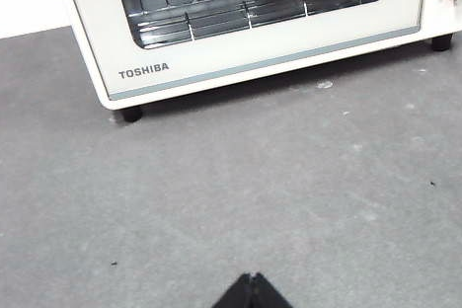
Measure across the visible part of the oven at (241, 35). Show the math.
Real span: about 34.1 cm
Edge pixels: (75, 35), (448, 35)
Span in the image = 448 - 75 = 373 px
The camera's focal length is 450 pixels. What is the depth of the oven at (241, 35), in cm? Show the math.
Distance = focal length * real span / span in the image = 450 * 34.1 / 373 = 41.1 cm
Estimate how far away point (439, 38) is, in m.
0.443
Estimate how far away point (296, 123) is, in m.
0.386
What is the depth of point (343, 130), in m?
0.370
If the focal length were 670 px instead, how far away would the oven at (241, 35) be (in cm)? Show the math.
Distance = focal length * real span / span in the image = 670 * 34.1 / 373 = 61.3 cm
